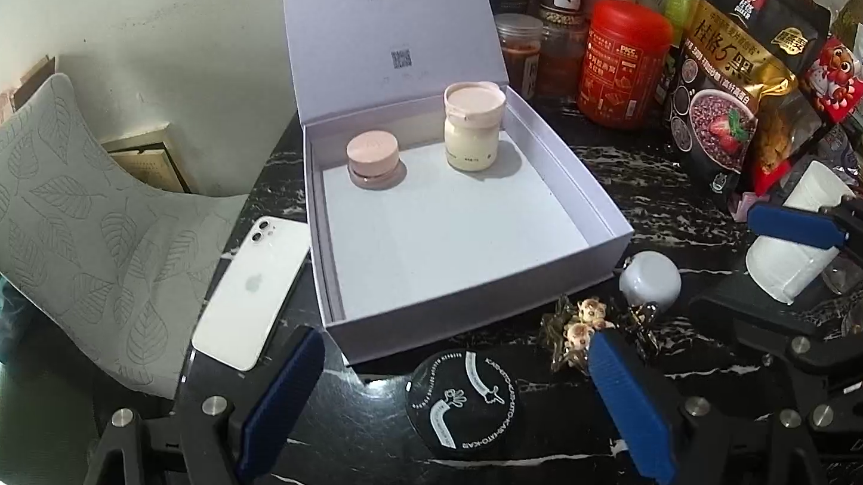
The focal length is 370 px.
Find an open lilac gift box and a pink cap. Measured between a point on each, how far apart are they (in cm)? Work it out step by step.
Open lilac gift box: at (595, 213), depth ≈ 29.0 cm
Pink cap: at (475, 103), depth ≈ 32.5 cm
Offset across the image ≈ 14.2 cm
Depth offset = 32.5 - 29.0 = 3.5 cm
Distance = √(offset across the image² + depth offset²) = √(14.2² + 3.5²) = 14.6 cm
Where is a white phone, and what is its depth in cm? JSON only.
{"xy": [252, 293], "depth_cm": 26.7}
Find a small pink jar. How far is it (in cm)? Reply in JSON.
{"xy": [375, 156], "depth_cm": 33.3}
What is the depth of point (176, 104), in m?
0.597
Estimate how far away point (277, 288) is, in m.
0.272
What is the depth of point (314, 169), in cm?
34.8
